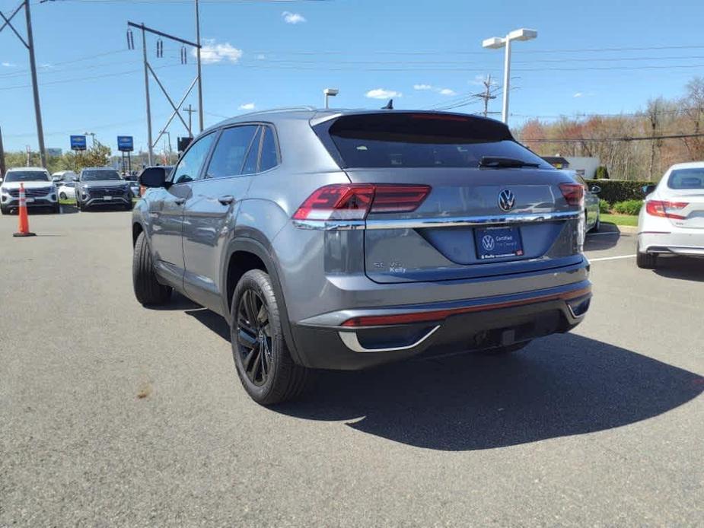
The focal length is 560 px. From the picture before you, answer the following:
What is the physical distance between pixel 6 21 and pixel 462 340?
3226 centimetres

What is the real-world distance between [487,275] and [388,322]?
0.63 m

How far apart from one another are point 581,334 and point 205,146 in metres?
3.65

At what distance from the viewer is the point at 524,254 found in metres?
3.16

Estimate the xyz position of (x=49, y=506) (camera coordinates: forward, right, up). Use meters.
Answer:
(2.39, -1.28, -1.03)

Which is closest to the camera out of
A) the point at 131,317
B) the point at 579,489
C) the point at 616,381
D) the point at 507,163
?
the point at 579,489

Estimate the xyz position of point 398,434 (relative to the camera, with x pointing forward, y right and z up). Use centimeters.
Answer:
(308, 25, -93)

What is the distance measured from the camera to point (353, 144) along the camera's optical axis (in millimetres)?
3078

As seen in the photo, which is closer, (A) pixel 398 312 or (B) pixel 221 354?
(A) pixel 398 312

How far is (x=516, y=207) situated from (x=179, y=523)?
2254 mm

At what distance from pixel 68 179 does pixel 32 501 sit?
114 feet

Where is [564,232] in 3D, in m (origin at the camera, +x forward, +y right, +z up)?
(3.38, 1.27, 0.19)

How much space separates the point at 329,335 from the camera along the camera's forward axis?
278 cm

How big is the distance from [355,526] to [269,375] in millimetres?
1160

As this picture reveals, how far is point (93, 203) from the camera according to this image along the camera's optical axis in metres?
22.0

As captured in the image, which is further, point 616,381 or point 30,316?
point 30,316

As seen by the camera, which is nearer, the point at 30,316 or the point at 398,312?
the point at 398,312

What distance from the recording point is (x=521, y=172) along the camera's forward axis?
10.6 feet

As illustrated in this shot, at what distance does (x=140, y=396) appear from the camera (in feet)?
11.8

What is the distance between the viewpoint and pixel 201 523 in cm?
229

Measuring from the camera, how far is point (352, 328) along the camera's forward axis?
2715 millimetres

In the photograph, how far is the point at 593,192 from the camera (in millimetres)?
12422

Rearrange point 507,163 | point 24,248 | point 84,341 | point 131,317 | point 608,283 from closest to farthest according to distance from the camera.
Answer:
1. point 507,163
2. point 84,341
3. point 131,317
4. point 608,283
5. point 24,248
